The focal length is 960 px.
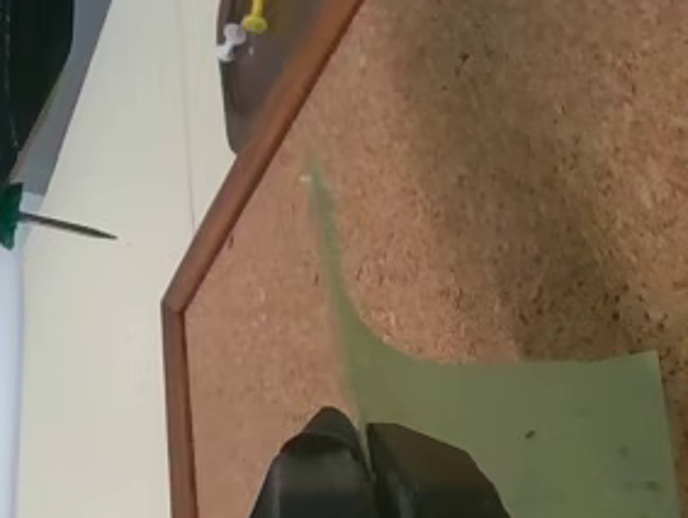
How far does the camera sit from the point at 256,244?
283mm

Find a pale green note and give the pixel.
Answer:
(540, 490)

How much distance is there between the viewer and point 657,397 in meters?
0.13

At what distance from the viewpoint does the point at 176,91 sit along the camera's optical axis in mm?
491

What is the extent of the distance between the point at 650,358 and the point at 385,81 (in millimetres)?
109

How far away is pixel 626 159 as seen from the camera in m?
0.15

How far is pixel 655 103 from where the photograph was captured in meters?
0.14

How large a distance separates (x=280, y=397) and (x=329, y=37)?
3.66 inches

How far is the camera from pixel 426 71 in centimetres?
20.7

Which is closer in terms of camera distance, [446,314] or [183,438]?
[446,314]

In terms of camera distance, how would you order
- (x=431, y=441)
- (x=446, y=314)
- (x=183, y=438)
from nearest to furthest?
(x=431, y=441), (x=446, y=314), (x=183, y=438)

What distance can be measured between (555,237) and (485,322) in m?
0.02

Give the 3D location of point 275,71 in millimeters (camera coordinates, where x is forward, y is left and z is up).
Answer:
(301, 21, 57)

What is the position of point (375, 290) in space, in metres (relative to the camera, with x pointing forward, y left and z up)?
(0.208, -0.007, -0.007)

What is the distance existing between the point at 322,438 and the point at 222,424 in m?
0.20

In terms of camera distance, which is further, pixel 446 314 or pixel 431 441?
pixel 446 314

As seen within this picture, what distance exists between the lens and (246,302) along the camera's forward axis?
0.931 feet

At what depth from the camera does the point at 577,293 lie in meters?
0.15
